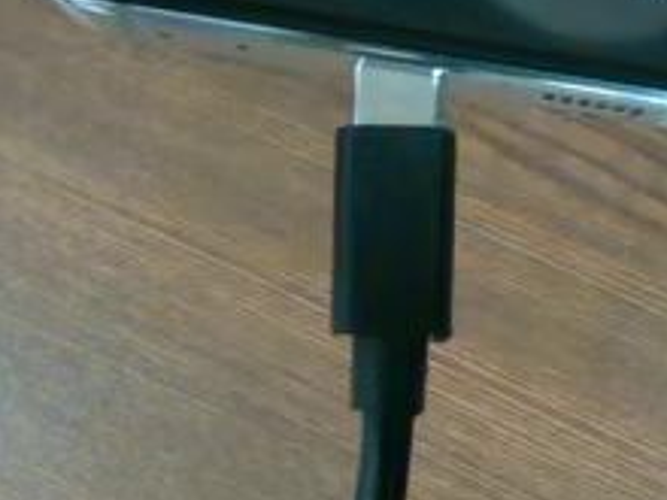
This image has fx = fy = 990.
(1) Need to know if pixel (410, 253) is further from the camera than pixel (289, 425).
Solution: nope
(2) Need to know if pixel (422, 262) is further from the camera than pixel (477, 146).
Solution: nope
(3) How far off is pixel (25, 450) from whoever took this picture? A rough figure will do. Write numbers in words.
Solution: thirty-two centimetres
(4) Estimate the distance from the camera to pixel (19, 34). A rough figure will do. Write numbers in words.
Solution: thirty-six centimetres
(5) What depth would a depth sensor at the camera report for pixel (556, 189)? A rough figure will do. Write numbers in words.
Solution: thirty-three centimetres
